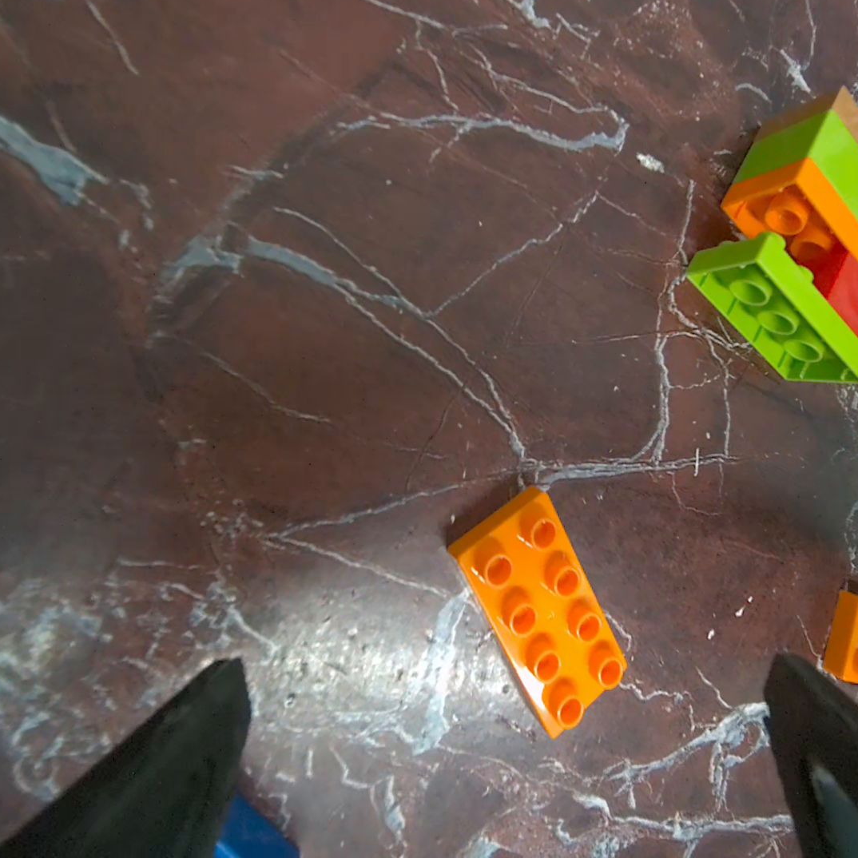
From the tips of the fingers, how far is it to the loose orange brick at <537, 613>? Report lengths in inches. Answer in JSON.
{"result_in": 2.3}

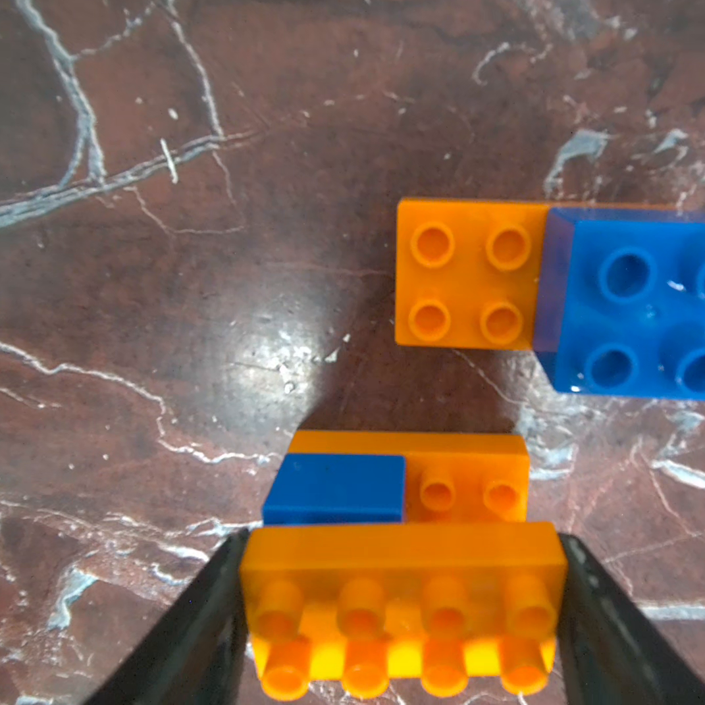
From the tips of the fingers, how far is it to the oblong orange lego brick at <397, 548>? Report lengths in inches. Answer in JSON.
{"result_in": 0.4}

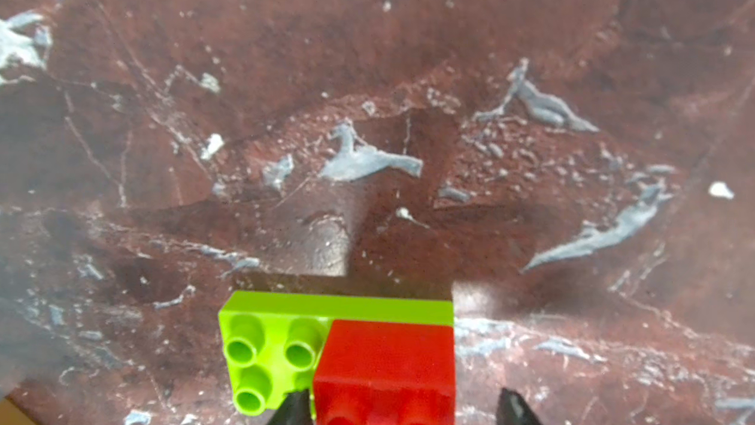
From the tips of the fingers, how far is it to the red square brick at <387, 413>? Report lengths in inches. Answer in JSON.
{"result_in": 0.3}

